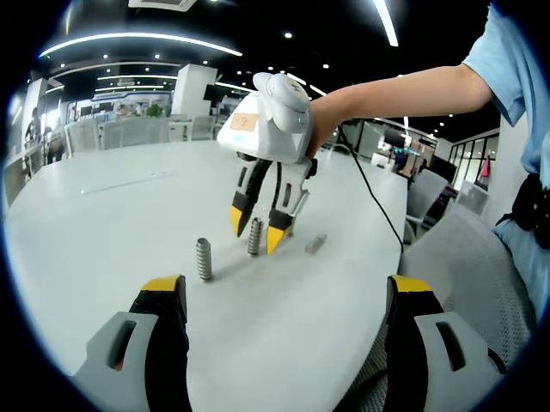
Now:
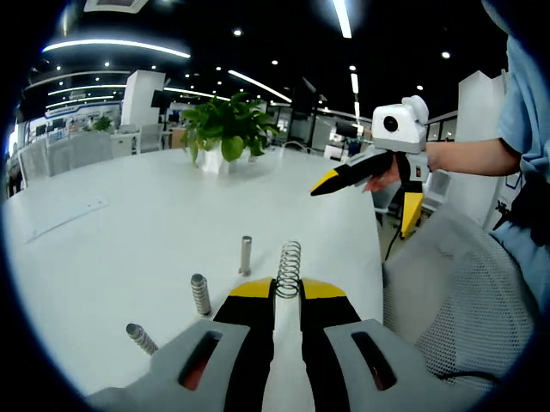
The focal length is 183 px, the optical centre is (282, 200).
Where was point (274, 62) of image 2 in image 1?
[325, 65]
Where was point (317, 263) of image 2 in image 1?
[346, 240]
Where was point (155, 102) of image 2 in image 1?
[208, 95]
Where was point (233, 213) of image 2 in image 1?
hidden
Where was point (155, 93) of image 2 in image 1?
[208, 87]
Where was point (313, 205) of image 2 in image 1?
[351, 200]
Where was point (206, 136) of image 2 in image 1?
hidden
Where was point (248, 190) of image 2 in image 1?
hidden
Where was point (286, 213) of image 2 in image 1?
[327, 202]
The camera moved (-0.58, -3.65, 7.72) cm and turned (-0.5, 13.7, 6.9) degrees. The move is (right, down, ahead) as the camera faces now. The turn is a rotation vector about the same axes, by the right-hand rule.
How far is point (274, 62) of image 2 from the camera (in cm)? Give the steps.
Match in image 1: (325, 65)
Lens distortion: too large to triangulate
Depth by eye ≈ 350.8 cm
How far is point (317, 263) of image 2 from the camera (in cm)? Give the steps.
Match in image 1: (346, 240)
Lens distortion: small
Without the rotation = (346, 240) rotated by (0.5, -13.7, -6.9) degrees = (304, 231)
Shift in y = 231 − 263 = -32 px
Pixels from centre = 231 − 200 = 31 px
Depth = (focal length × move down − pixels from centre × move ahead) ÷ shift = (183 × (-3.65) − 31 × 7.72) ÷ (-32) = (-667.95 − 239.32) ÷ (-32) = -907.27 ÷ (-32) = 28.4 cm
